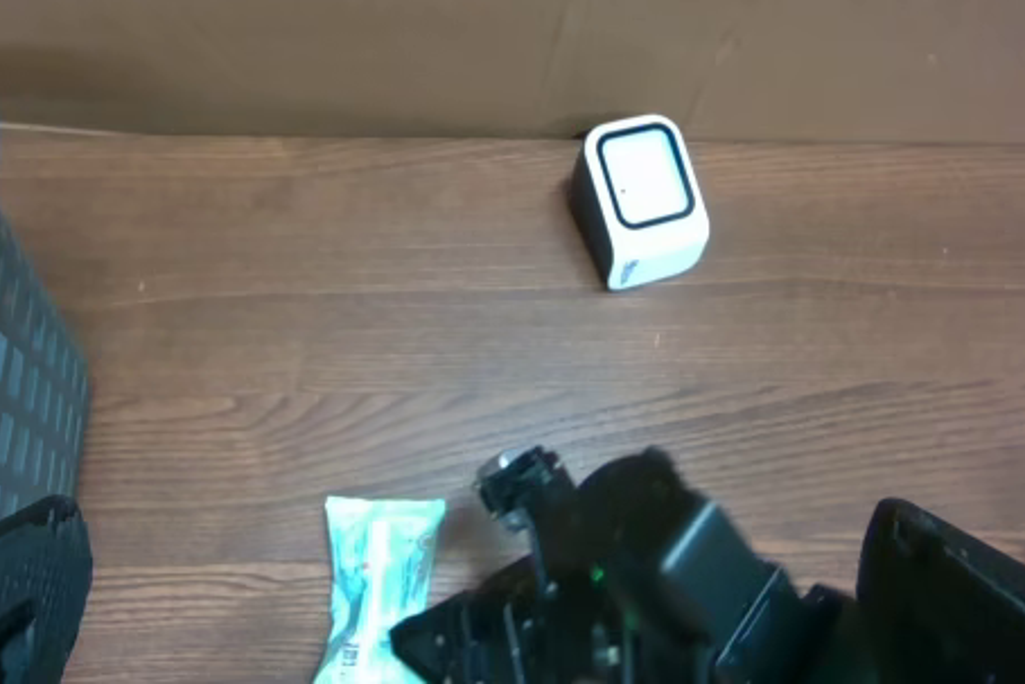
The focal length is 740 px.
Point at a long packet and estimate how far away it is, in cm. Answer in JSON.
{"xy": [380, 529], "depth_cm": 51.7}
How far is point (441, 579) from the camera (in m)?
0.52
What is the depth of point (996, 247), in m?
0.70
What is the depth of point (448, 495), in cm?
54.8
